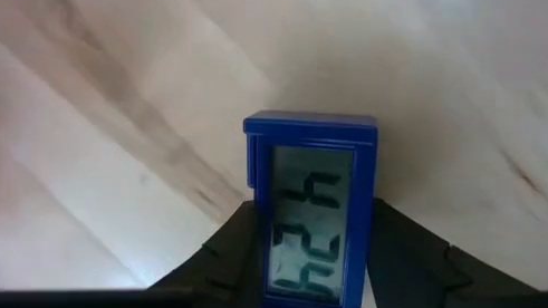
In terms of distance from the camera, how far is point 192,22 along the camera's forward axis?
107mm

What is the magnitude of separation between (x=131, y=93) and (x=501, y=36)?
0.352ft

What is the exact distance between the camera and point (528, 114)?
0.091 metres

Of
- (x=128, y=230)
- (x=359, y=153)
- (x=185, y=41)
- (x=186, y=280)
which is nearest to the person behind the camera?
(x=186, y=280)

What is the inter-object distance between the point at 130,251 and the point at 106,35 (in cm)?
7.4

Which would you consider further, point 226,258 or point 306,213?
point 306,213

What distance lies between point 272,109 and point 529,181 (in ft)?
0.240

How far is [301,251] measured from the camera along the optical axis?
100 mm

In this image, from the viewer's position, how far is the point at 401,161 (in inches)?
4.01

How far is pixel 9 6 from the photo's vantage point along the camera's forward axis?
0.119 m

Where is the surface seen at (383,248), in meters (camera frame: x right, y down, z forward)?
(0.026, 0.022, 0.086)

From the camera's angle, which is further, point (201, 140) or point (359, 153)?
point (201, 140)

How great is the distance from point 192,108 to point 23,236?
8.9cm

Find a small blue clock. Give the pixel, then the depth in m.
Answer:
[310, 220], 0.097 m

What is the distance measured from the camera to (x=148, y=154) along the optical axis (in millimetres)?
120

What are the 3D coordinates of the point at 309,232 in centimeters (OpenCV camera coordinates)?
(1.0, 2.1, 9.8)

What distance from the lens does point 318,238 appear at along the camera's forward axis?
0.322 ft

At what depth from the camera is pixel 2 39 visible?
12.3cm
